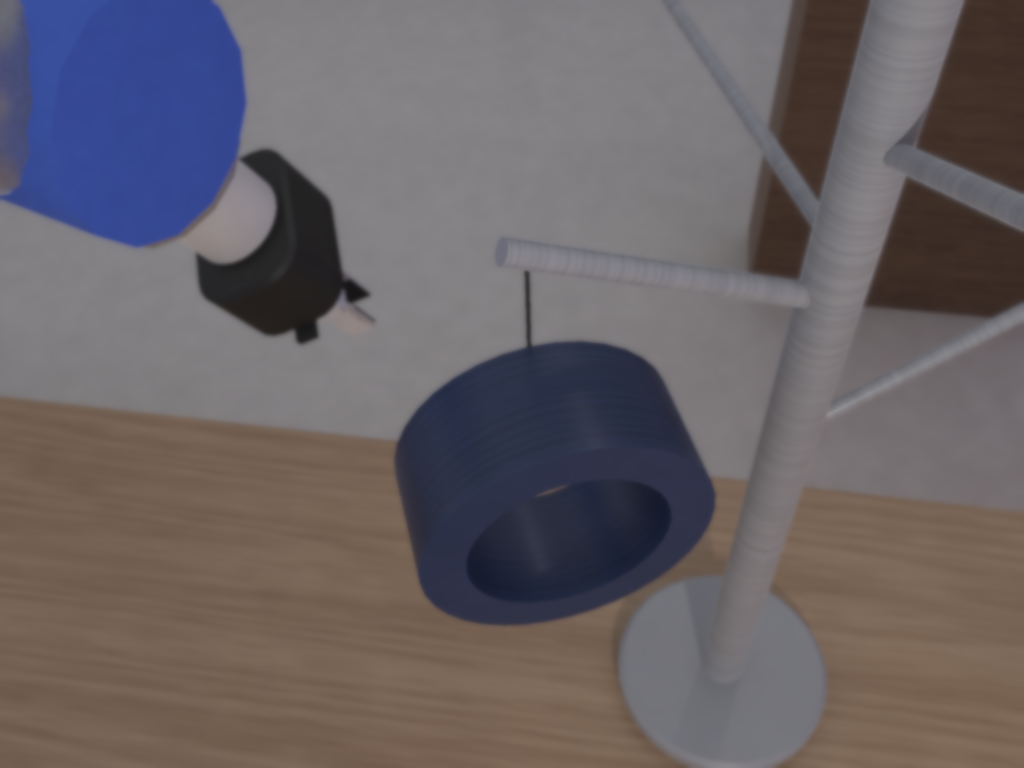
Is the roll of tape small enough across to fit a 210mm opening? Answer yes or no.
Yes.
